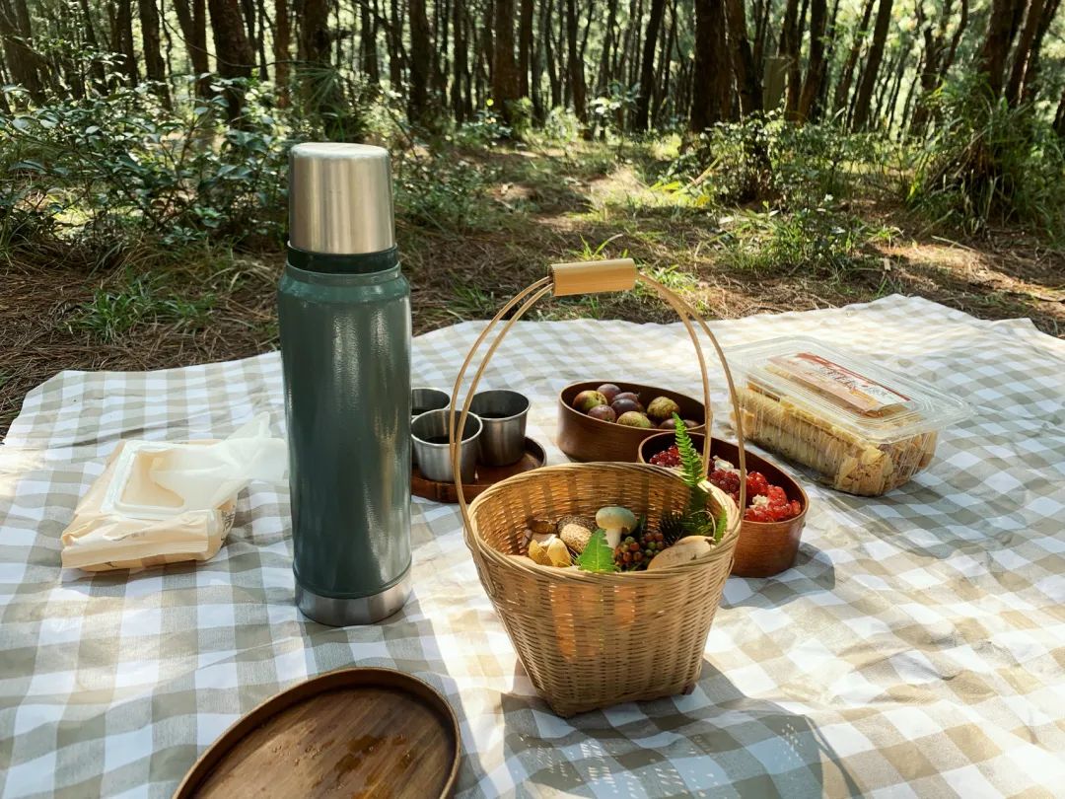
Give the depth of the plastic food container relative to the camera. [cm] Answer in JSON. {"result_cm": 104.0}
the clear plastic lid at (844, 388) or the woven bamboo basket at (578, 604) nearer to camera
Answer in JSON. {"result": "woven bamboo basket"}
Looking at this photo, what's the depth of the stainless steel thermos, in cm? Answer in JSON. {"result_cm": 74.0}
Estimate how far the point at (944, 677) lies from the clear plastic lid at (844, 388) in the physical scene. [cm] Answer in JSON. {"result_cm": 34.0}
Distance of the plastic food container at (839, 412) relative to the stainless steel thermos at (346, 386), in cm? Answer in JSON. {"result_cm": 52.4}
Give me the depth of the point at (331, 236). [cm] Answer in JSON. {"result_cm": 71.1}
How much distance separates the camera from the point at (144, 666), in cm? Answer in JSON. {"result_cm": 78.4}
